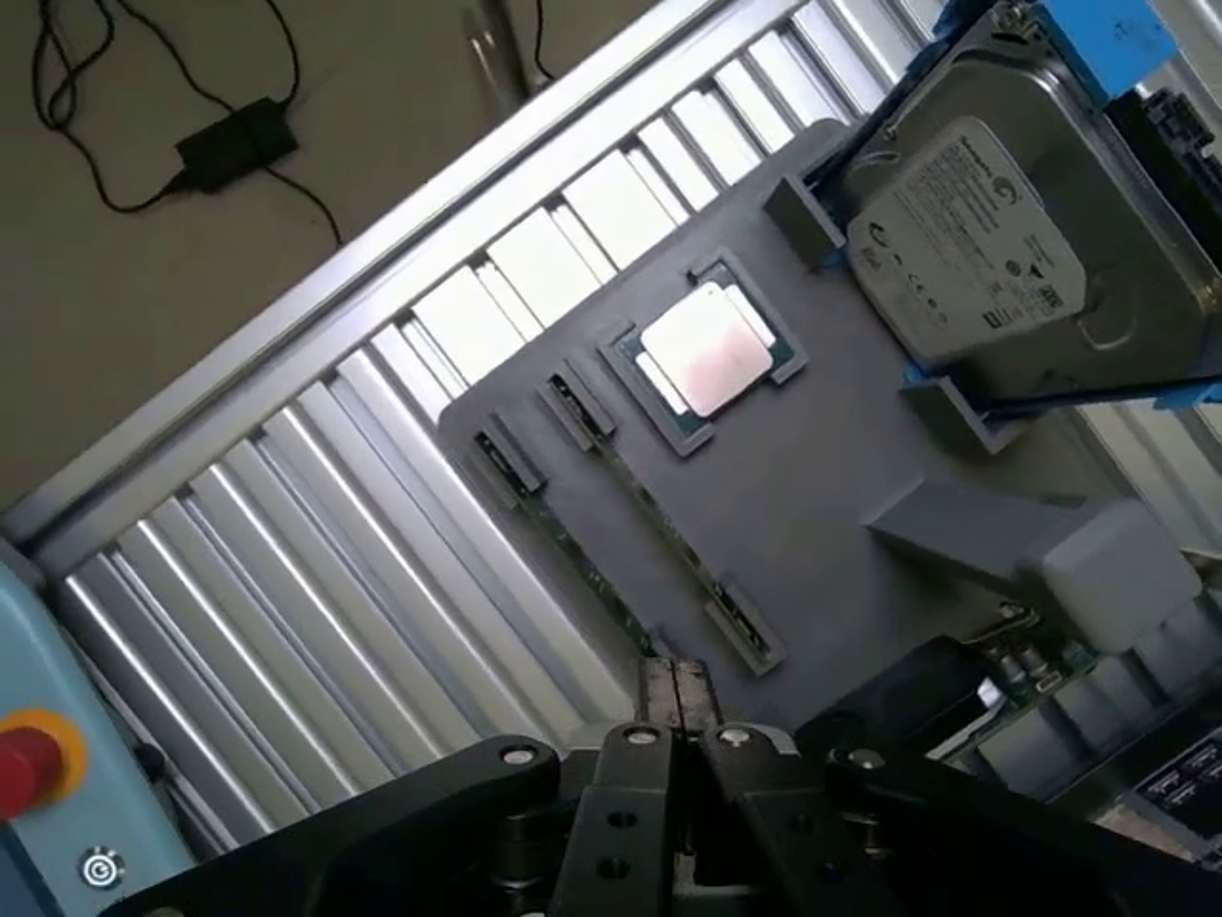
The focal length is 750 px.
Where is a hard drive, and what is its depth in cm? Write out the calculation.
Position in the image: (1028, 262)
Edge pixels: (913, 91), (1116, 391)
Size in the image = sqrt((1116 - 913)^2 + (391 - 91)^2) = 362 px
Physical size: about 10.0 cm
Distance from the camera = focal length * physical size / size in the image = 750 * 10.0 / 362 = 20.7 cm
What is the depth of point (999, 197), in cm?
19.4
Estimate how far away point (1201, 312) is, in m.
0.164
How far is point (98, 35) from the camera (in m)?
1.136
